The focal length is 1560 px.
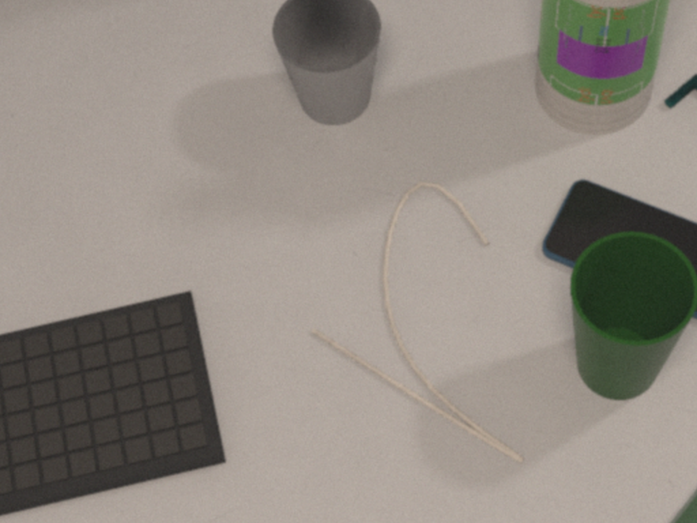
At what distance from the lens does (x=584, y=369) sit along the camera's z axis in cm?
104.3

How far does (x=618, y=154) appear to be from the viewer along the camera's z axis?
1152 mm

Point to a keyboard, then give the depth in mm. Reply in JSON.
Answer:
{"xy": [7, 425], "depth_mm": 1065}

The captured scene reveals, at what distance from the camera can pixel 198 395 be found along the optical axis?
106.7cm

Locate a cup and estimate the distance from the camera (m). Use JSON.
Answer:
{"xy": [629, 307], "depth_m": 1.058}

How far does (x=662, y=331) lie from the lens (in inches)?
41.16

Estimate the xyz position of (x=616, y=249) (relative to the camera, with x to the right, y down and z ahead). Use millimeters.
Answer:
(172, -7, 1001)

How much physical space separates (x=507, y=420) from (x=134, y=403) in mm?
255

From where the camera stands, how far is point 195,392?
106.5 centimetres

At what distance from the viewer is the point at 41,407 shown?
1.07m

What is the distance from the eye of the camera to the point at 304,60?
118.0 centimetres

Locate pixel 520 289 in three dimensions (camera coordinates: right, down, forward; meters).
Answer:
(0.122, 0.020, 1.105)

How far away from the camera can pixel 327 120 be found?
1.17 m
